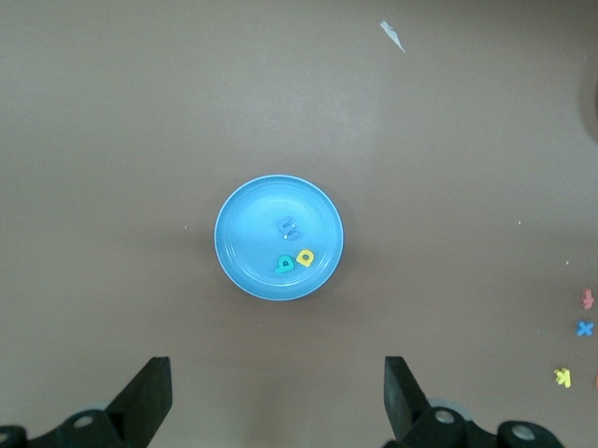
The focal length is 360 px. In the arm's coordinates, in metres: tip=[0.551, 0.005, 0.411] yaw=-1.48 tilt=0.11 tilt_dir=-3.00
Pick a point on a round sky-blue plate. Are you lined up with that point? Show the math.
Round sky-blue plate: at (243, 233)
Spot straight below the gripper: (293, 216)
Error right in the image ≈ -0.080 m
Error up in the image ≈ -0.026 m
Image right, in the arm's axes = (cos(yaw), sin(yaw)) = (cos(-1.48), sin(-1.48)) = (0.091, -0.996)
Image up, in the arm's axes = (-sin(yaw), cos(yaw)) = (0.996, 0.091)
Move = error right × image right + error up × image up = -0.080 × (0.091, -0.996) + (-0.026) × (0.996, 0.091) = (-0.033, 0.077) m
Goal = tip + move = (0.551, 0.005) + (-0.033, 0.077) = (0.518, 0.082) m
Distance to move = √((-0.033)² + 0.077²) = 0.084 m
Lined up (within 0.02 m)? 0.084 ≥ 0.02, so no
